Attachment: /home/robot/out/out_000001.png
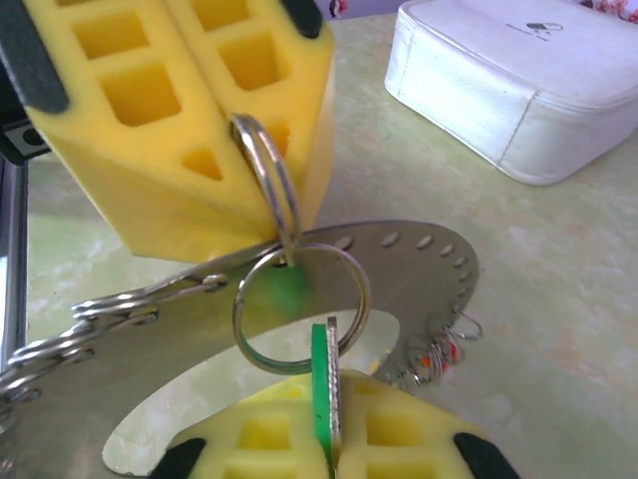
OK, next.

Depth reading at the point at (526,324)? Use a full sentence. The point at (526,324) has a depth from the camera of 29.4 centimetres.
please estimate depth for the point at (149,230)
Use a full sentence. The camera's distance to the point at (149,230) comes out to 6.5 centimetres.
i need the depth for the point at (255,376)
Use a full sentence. The camera's distance to the point at (255,376) comes out to 25.7 centimetres.
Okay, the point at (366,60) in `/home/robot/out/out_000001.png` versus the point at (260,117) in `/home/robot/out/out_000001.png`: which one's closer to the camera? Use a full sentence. Comparing the point at (366,60) in `/home/robot/out/out_000001.png` with the point at (260,117) in `/home/robot/out/out_000001.png`, the nearer to the camera is the point at (260,117) in `/home/robot/out/out_000001.png`.
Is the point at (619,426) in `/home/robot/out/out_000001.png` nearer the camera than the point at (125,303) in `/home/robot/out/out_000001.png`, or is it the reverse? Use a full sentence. Measured from the camera, the closer of the point at (619,426) in `/home/robot/out/out_000001.png` and the point at (125,303) in `/home/robot/out/out_000001.png` is the point at (125,303) in `/home/robot/out/out_000001.png`.
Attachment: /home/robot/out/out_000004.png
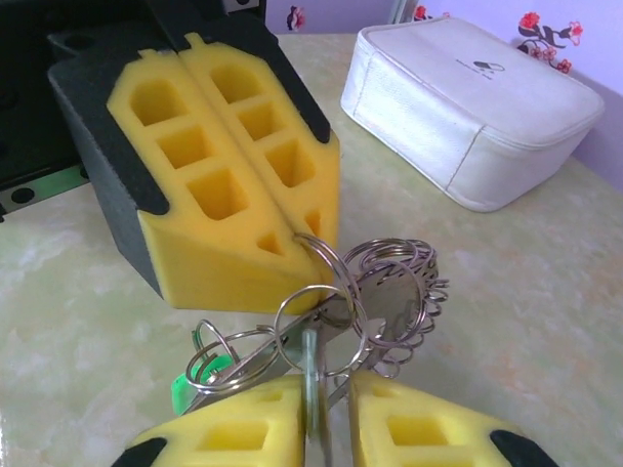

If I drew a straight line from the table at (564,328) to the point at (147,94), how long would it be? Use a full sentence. From the table at (564,328) to the point at (147,94) it is 38.4 centimetres.
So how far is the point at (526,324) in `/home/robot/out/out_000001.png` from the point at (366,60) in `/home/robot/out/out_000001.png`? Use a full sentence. distance from the point at (526,324) in `/home/robot/out/out_000001.png` to the point at (366,60) in `/home/robot/out/out_000001.png` is roughly 41.9 centimetres
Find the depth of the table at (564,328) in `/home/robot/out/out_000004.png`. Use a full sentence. The range from the camera to the table at (564,328) in `/home/robot/out/out_000004.png` is 34.5 centimetres.
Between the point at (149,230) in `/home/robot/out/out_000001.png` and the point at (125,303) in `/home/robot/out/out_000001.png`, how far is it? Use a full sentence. A straight line from the point at (125,303) in `/home/robot/out/out_000001.png` to the point at (149,230) in `/home/robot/out/out_000001.png` would be 1.4 centimetres long.
